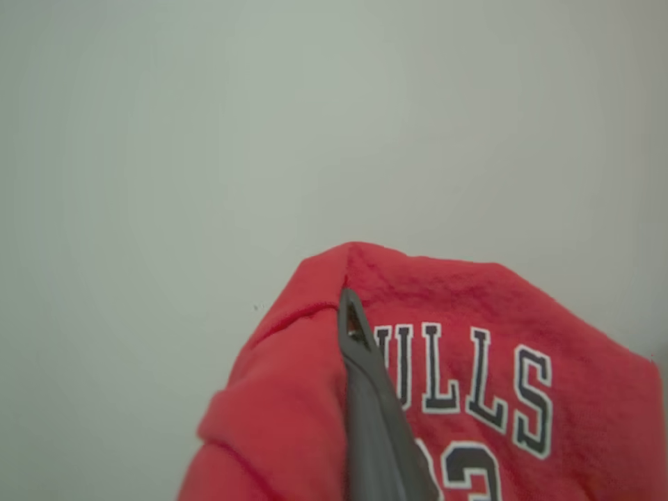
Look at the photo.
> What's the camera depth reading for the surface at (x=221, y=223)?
601 millimeters.
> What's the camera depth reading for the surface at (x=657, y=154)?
726 millimeters.
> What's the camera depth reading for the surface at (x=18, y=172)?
554 millimeters.
